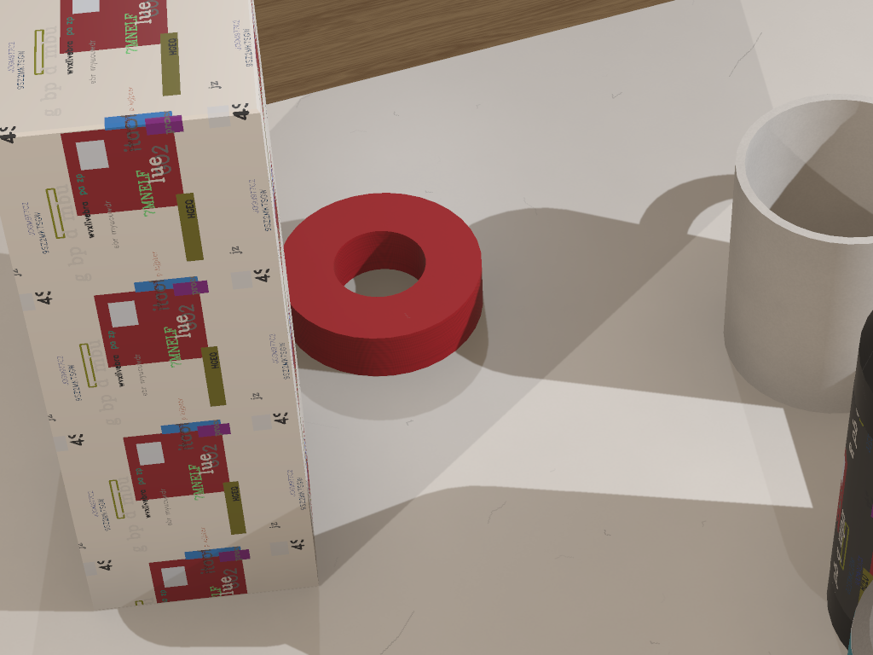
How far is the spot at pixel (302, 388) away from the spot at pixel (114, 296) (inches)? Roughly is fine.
~7in.
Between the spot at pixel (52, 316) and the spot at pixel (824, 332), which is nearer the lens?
The spot at pixel (52, 316).
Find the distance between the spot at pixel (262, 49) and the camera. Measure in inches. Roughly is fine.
~94in.
